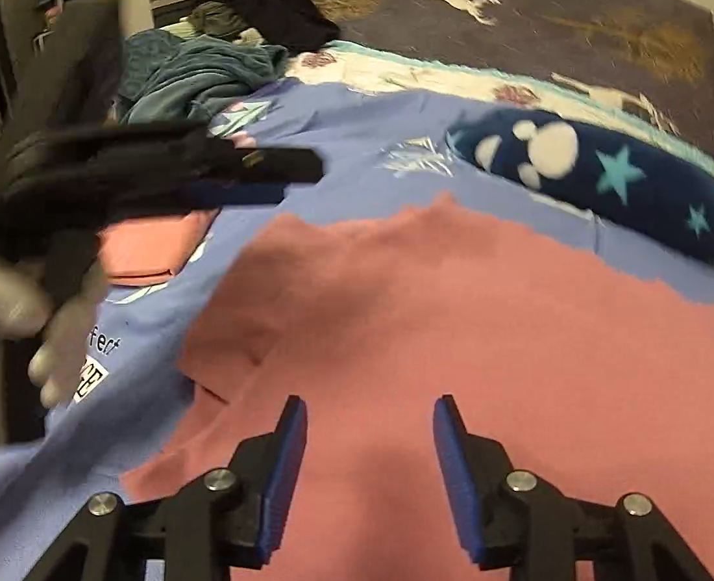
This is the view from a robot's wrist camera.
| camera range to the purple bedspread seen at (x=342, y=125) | 0.650 metres |
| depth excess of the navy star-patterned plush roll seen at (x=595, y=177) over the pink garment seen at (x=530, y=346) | 0.136 metres |
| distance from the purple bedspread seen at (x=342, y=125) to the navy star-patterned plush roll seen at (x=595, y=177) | 0.441 metres |
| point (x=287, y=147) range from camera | 0.174 metres |
